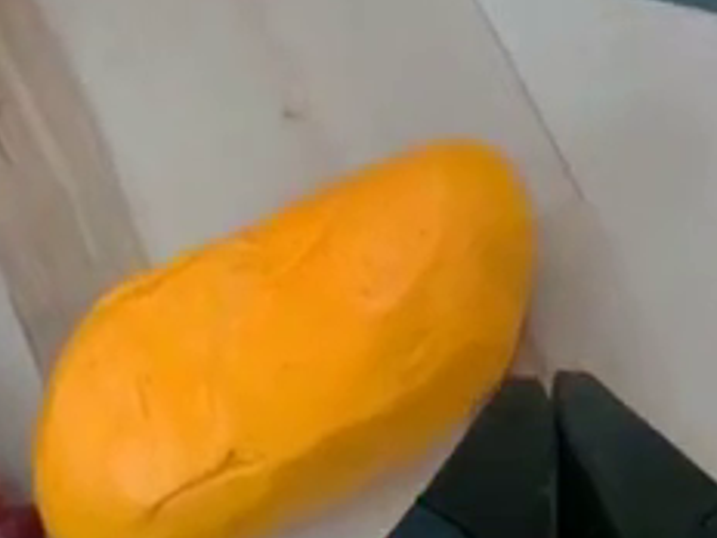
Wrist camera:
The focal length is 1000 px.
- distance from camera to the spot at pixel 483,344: 17.8 cm.
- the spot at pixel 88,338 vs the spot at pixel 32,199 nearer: The spot at pixel 88,338.
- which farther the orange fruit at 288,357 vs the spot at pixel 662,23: The spot at pixel 662,23.
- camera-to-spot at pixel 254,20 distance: 23.4 cm.
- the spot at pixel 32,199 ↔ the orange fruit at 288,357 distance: 10.5 cm.
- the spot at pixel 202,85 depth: 23.7 cm.
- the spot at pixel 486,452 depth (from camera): 8.4 cm.
